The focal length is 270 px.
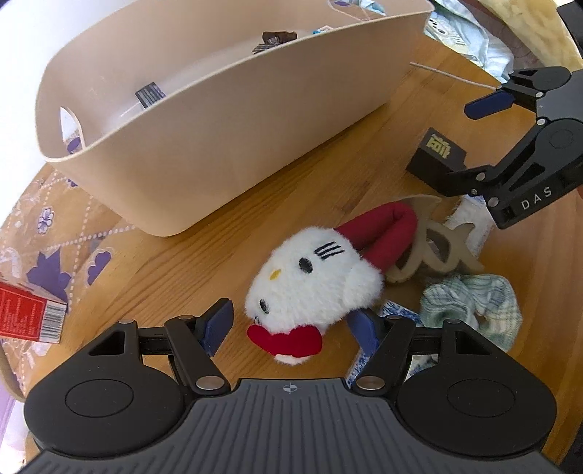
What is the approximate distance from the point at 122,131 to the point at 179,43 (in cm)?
20.3

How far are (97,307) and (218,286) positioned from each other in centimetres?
11.0

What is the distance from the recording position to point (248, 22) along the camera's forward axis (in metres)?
0.22

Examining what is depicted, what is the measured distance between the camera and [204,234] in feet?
0.63

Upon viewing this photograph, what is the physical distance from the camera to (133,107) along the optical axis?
0.712ft

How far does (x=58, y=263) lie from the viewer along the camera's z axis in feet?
0.61

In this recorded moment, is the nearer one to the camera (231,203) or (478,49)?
(231,203)

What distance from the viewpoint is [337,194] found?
7.98 inches

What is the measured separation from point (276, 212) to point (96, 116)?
0.20 m

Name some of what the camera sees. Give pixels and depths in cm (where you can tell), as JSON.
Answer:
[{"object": "blue-patterned packet", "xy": [399, 310]}, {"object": "green plaid scrunchie", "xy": [470, 306], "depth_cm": 13.8}, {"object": "white cat plush", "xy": [310, 288], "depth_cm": 12.3}, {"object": "wooden table", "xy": [204, 237], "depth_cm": 19.3}, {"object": "box", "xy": [437, 153], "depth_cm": 17.5}]

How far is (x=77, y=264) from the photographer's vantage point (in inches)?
7.36

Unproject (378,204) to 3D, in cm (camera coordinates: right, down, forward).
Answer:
(6.7, -2.9, 20.0)

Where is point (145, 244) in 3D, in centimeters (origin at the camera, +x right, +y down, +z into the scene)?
(-11.4, 0.2, 19.2)

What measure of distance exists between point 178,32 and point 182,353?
0.28m

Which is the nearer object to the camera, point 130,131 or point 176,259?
point 130,131

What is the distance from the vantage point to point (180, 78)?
229 millimetres

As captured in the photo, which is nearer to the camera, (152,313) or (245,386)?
(245,386)

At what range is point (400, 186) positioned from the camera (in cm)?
20.5
